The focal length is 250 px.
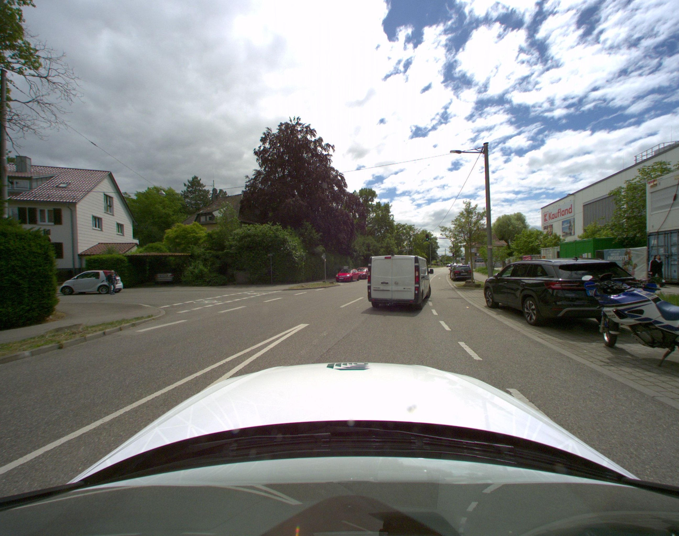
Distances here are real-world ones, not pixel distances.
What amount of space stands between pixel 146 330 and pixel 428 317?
8.07 m

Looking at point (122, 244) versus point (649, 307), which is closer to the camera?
point (649, 307)

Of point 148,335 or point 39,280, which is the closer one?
point 148,335

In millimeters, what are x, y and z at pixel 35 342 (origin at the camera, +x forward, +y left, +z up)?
(5785, 7031, -1711)

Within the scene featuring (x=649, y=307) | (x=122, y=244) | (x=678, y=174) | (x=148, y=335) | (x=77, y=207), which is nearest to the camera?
(x=649, y=307)

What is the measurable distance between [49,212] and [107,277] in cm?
1324

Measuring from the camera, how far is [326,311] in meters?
8.67

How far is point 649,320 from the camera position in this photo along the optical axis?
3811 millimetres

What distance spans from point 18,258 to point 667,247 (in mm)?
27015

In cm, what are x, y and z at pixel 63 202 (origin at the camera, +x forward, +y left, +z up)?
(2148, 2371, 537)

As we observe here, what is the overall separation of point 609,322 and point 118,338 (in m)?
10.4

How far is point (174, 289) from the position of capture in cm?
1963

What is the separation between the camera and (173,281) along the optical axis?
22495 mm

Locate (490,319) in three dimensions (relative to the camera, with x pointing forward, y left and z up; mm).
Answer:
(7281, -4200, -1493)

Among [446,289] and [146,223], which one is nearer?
[446,289]

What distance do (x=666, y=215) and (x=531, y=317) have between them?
1409 centimetres

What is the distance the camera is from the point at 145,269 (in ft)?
78.4

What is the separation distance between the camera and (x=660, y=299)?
3.79 metres

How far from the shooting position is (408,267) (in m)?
8.60

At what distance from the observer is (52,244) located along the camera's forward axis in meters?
8.47

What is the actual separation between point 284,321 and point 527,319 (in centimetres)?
652

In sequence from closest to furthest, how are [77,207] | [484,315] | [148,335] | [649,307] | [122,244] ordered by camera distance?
[649,307], [148,335], [484,315], [77,207], [122,244]

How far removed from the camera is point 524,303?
6722 millimetres
